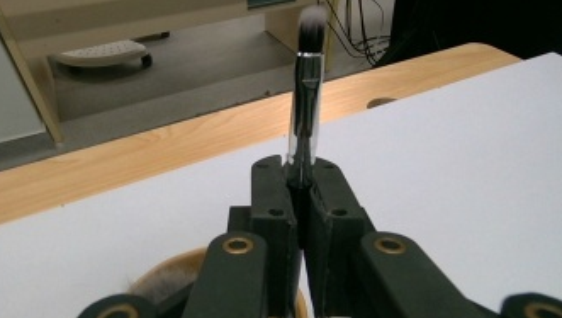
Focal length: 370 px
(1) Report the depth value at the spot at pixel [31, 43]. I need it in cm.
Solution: 109.6
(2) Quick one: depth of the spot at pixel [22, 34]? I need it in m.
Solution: 1.073
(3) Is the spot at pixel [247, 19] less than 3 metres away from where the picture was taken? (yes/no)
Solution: Yes
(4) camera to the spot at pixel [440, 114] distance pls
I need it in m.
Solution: 0.391
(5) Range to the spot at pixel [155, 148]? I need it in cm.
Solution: 36.7
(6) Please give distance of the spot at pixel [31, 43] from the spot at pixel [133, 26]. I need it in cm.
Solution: 31.7
